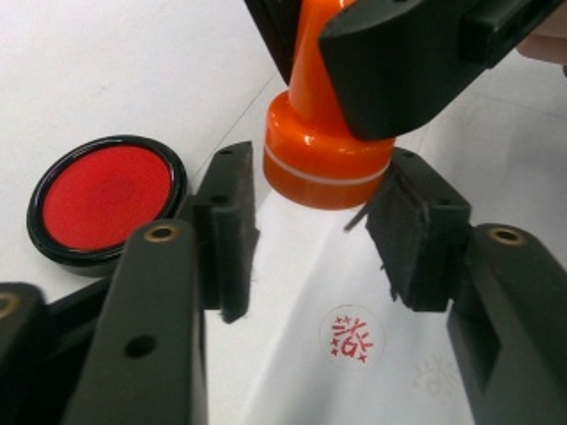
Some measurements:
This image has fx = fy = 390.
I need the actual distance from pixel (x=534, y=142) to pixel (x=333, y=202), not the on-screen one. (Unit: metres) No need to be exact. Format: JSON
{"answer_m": 0.16}
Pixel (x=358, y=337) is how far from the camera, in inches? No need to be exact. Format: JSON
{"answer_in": 6}
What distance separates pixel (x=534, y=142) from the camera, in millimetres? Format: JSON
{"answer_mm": 189}
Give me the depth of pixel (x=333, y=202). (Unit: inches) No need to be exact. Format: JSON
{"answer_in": 3}
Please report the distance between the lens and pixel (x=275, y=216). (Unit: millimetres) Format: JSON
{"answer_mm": 172}
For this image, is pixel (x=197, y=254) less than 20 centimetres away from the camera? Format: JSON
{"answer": true}
